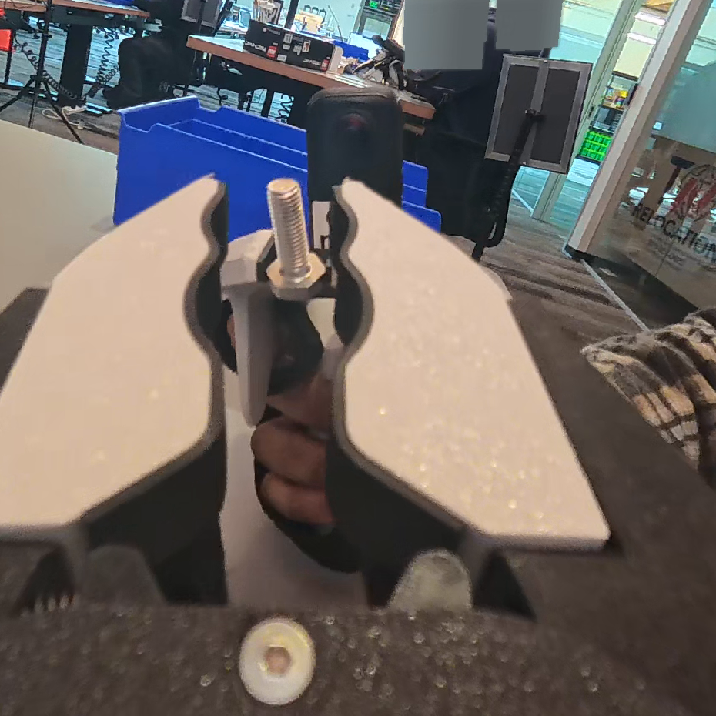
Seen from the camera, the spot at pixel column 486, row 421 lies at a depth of 8.1cm.
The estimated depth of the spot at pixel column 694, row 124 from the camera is 353.7cm.
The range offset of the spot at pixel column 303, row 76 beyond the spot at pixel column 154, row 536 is 155.8cm.
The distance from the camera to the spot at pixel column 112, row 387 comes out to 7.7cm.
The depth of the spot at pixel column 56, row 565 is 6.4cm.
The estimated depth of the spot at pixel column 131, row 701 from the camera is 5.1cm.
